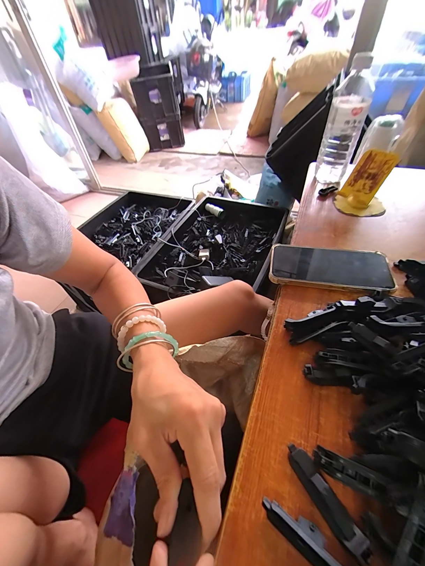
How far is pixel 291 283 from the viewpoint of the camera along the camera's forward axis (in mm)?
338

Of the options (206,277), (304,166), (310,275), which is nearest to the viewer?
(310,275)

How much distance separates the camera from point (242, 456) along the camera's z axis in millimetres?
211

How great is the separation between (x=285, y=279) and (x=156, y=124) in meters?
2.659

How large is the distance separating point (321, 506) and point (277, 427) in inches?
2.37

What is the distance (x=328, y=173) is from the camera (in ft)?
1.791

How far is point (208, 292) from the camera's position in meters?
0.444

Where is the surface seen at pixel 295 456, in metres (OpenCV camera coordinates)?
(0.073, 0.153, 0.203)

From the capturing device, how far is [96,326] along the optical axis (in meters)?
0.387

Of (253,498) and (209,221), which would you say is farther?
(209,221)

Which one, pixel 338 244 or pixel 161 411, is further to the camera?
pixel 338 244

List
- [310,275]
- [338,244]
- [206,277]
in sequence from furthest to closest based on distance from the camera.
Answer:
1. [206,277]
2. [338,244]
3. [310,275]

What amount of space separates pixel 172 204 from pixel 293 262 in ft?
2.959

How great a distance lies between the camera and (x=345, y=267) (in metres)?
0.345

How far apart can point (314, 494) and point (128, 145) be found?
2.698m

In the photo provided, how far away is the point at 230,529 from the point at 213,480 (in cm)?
7.8

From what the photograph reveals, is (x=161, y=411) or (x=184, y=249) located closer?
(x=161, y=411)

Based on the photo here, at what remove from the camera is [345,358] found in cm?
24.9

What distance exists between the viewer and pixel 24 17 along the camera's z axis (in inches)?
50.38

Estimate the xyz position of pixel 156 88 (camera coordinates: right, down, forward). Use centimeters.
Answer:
(-53.1, -184.0, 216.2)

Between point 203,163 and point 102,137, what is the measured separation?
3.575 ft

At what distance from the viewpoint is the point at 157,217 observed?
109.0 cm

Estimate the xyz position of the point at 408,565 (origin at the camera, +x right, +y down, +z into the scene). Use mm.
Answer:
(128, 184, 150)
